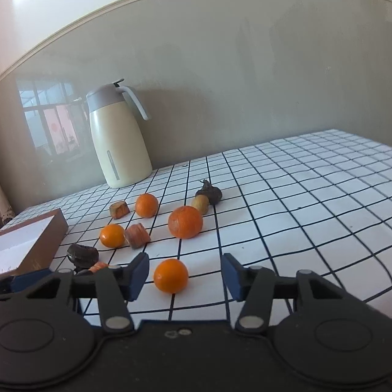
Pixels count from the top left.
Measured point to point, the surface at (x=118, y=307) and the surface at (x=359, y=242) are 8.4 inches apart.
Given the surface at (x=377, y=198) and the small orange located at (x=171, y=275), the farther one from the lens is the surface at (x=377, y=198).
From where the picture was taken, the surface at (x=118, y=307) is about 2.4 inches away.
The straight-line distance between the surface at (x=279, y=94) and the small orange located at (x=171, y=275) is 23.3 inches.
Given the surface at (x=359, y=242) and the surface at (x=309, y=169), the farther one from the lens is the surface at (x=309, y=169).
